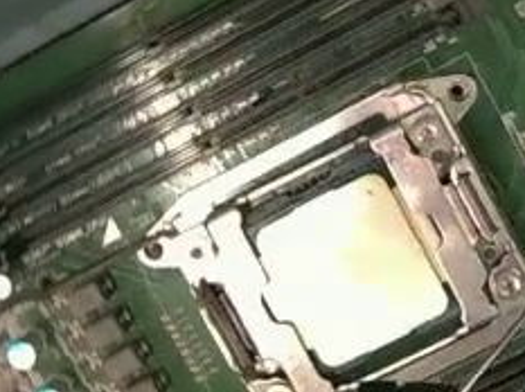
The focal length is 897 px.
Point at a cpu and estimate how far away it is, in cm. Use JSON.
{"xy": [350, 282], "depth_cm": 24.0}
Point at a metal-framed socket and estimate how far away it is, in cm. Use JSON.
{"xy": [420, 147], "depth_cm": 23.8}
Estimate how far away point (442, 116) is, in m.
0.238
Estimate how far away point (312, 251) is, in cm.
23.9
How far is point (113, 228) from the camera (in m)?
0.250
